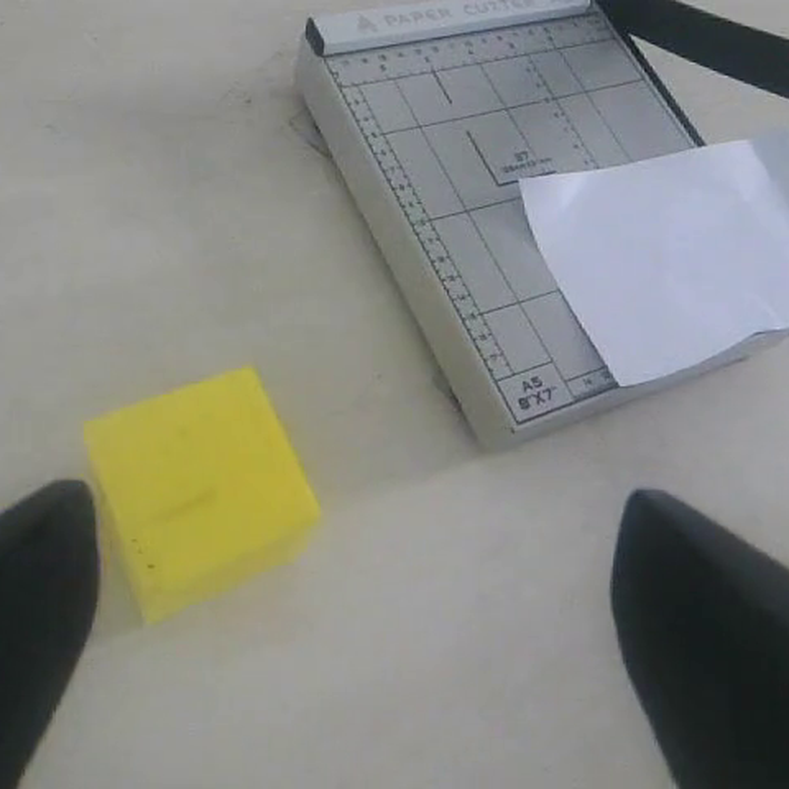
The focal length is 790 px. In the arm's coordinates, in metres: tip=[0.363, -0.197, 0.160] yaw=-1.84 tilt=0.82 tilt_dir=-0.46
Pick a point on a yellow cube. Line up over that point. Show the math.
Yellow cube: pixel (211, 505)
Where the gripper would land: (235, 657)
Gap right in the image ≈ -0.017 m
Gap up in the image ≈ 0.041 m
Image right, in the arm's axes = (cos(yaw), sin(yaw)) = (cos(-1.84), sin(-1.84)) = (-0.266, -0.964)
Image up, in the arm's axes = (-sin(yaw), cos(yaw)) = (0.964, -0.266)
Move = gap right * image right + gap up * image up = -0.017 * (-0.266, -0.964) + 0.041 * (0.964, -0.266) = (0.044, 0.005) m
Goal = tip + move = (0.363, -0.197) + (0.044, 0.005) = (0.407, -0.192) m
Length of the move = sqrt(0.044^2 + 0.005^2) = 0.044 m
Lined up before the move (within 0.02 m)? 0.044 >= 0.02, so no
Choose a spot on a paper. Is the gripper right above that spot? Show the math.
Paper: pixel (689, 253)
Where the gripper would land: (235, 657)
Gap right in the image ≈ 0.196 m
Gap up in the image ≈ 0.184 m
Image right, in the arm's axes = (cos(yaw), sin(yaw)) = (cos(-1.84), sin(-1.84)) = (-0.266, -0.964)
Image up, in the arm's axes = (-sin(yaw), cos(yaw)) = (0.964, -0.266)
Move = gap right * image right + gap up * image up = 0.196 * (-0.266, -0.964) + 0.184 * (0.964, -0.266) = (0.125, -0.238) m
Goal = tip + move = (0.363, -0.197) + (0.125, -0.238) = (0.488, -0.435) m
Length of the move = sqrt(0.125^2 + (-0.238)^2) = 0.269 m
Lined up (within 0.02 m)? 0.269 >= 0.02, so no
